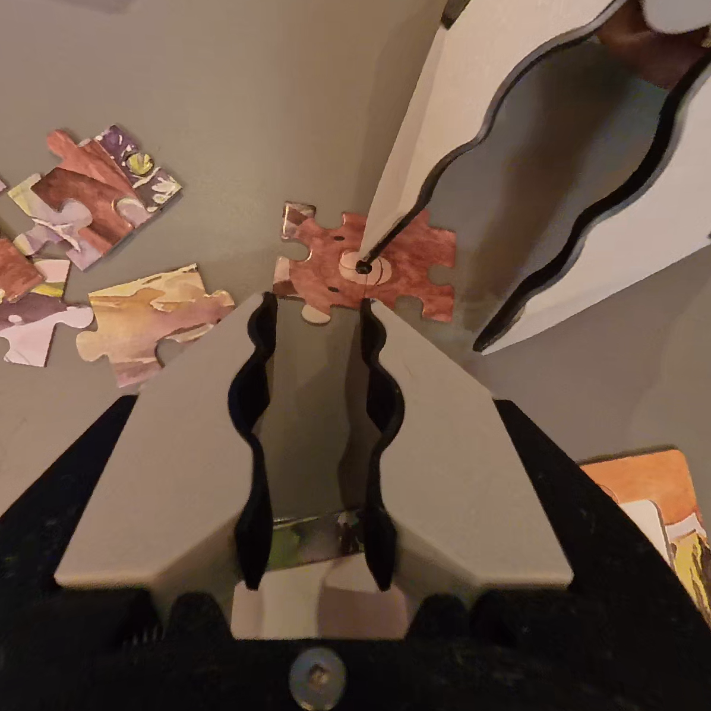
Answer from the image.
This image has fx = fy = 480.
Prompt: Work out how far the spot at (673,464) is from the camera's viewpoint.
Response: I'd estimate 17.9 cm.

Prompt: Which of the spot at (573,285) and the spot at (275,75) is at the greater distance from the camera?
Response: The spot at (275,75) is deeper.

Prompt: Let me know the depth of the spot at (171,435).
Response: Roughly 8.4 cm.

